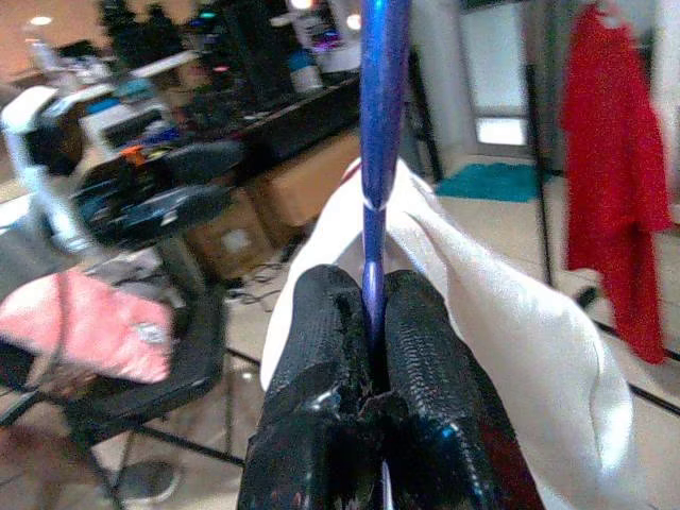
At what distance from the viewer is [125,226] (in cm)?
25.3

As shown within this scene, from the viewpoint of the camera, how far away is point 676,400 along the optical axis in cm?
88.5

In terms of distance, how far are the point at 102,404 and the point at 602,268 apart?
1.077 meters

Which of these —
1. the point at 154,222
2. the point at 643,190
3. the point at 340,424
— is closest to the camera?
the point at 340,424

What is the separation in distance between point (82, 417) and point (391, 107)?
1009 mm

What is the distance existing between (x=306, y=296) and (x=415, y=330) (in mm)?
21

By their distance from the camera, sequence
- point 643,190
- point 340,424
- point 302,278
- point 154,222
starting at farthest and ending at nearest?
point 643,190
point 154,222
point 302,278
point 340,424

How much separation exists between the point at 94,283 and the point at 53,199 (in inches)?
32.27

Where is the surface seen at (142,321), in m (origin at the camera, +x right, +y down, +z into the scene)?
(-0.457, 0.167, 0.997)

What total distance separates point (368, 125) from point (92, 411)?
1.041 meters

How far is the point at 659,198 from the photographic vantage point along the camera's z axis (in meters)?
0.663

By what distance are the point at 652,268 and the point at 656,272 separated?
0.012m

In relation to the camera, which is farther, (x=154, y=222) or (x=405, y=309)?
(x=154, y=222)

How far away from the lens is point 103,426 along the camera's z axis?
880 mm

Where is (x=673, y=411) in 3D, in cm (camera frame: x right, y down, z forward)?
(68.1, 33.0, 87.2)

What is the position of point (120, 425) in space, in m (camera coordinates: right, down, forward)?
(-0.450, 0.362, 0.881)

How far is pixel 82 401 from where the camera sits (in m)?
0.955

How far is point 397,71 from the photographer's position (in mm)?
69

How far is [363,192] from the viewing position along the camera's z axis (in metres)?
0.079

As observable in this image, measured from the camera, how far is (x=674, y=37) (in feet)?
3.296

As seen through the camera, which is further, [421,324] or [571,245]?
[571,245]

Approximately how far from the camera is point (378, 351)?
0.074 meters

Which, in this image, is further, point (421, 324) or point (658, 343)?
point (658, 343)
